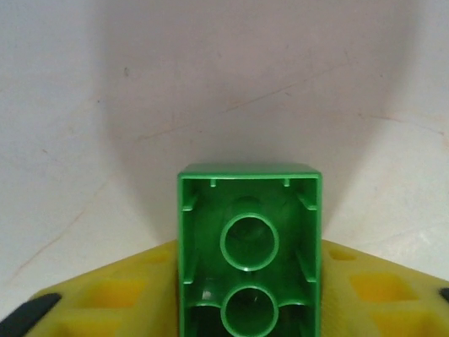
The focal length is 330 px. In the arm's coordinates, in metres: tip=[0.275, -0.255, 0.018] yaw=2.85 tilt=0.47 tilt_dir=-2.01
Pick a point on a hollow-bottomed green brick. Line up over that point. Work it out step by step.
Hollow-bottomed green brick: pixel (249, 252)
Going straight down, the gripper lands at: (249, 257)
Gap right in the picture: about -0.001 m
Gap up in the picture: about 0.006 m
Picture right, in the arm's axes = (cos(yaw), sin(yaw)) = (cos(2.85), sin(2.85)) = (-0.958, 0.287)
Picture up, in the arm's axes = (-sin(yaw), cos(yaw)) = (-0.287, -0.958)
Move = gap right * picture right + gap up * picture up = -0.001 * (-0.958, 0.287) + 0.006 * (-0.287, -0.958) = (-0.001, -0.006) m
New position = tip + move = (0.275, -0.255) + (-0.001, -0.006) = (0.274, -0.261) m
Distance to move = sqrt((-0.001)^2 + (-0.006)^2) = 0.006 m
Lined up before moving (within 0.02 m)? 0.006 < 0.02, so yes
